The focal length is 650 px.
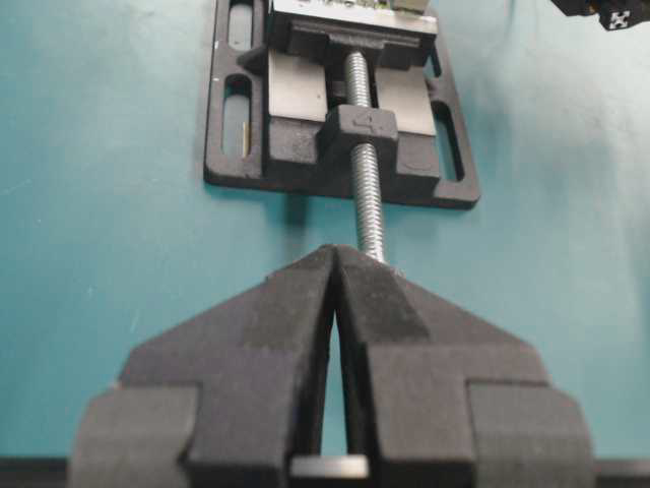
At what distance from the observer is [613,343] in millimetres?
359

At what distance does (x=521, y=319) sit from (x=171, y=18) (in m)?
0.302

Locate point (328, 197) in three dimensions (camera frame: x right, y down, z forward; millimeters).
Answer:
(9, -25, 378)

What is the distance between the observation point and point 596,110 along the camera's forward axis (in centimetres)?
48.6

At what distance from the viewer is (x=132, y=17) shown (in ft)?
1.428

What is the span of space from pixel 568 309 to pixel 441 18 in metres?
0.265

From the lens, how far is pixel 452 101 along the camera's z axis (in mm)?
438

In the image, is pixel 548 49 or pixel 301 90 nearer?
pixel 301 90

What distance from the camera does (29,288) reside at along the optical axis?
0.305 meters

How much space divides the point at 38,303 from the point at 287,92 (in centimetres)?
18.1

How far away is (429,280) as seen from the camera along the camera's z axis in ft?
1.171

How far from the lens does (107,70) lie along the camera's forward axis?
400 mm

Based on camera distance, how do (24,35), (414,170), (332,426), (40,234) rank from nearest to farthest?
(332,426), (40,234), (414,170), (24,35)

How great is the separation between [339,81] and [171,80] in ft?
0.349

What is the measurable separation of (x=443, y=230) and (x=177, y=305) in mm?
162

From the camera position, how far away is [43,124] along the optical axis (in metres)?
0.364

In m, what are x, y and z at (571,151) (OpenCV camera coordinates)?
(0.180, -0.062, 0.450)

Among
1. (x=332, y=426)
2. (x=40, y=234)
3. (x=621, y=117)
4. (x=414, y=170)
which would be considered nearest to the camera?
(x=332, y=426)

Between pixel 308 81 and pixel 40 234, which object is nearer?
pixel 40 234

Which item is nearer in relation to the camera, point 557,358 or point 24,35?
point 557,358

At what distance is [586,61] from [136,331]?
420 millimetres

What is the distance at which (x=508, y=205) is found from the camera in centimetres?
40.5

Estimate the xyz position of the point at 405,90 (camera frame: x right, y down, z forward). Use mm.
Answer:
(57, -93, 401)
